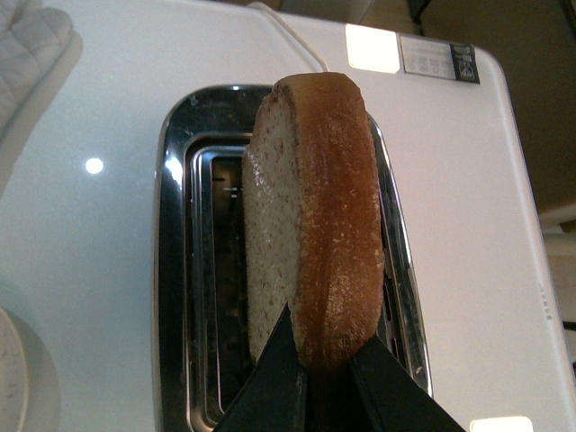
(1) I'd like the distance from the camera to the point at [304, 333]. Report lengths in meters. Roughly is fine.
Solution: 0.07
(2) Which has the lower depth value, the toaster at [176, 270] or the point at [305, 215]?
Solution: point at [305, 215]
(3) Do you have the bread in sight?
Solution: Yes.
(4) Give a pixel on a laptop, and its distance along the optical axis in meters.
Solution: No laptop visible.
